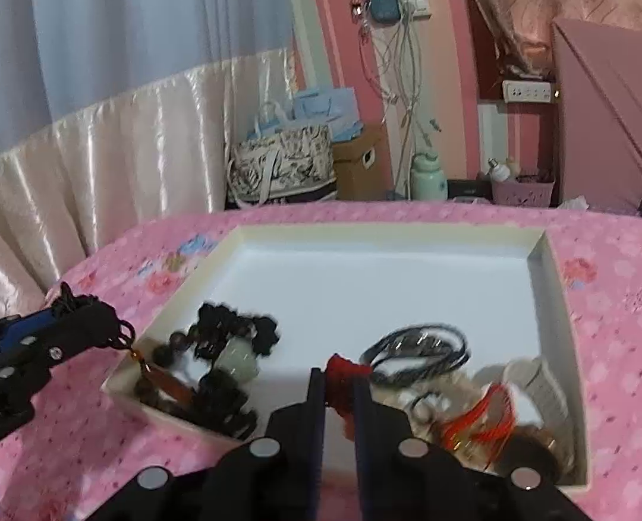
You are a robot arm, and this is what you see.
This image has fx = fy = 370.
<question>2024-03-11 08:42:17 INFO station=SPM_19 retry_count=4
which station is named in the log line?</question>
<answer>SPM_19</answer>
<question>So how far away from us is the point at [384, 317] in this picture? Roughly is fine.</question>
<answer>Approximately 286 millimetres.</answer>
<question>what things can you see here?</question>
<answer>there's a shallow white box with jewellery-like bits in it, a pink patterned cloth, a handbag, a cardboard box, a green bottle, curtains and some robot grippers.</answer>
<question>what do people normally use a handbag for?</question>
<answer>it's for carrying personal things around.</answer>
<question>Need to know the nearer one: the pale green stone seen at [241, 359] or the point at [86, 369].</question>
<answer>Looks like the pale green stone seen at [241, 359].</answer>
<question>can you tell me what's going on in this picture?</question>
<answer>black gripper arms are reaching into a shallow box of small accessories on a pink cloth, with a striped wall and curtains behind.</answer>
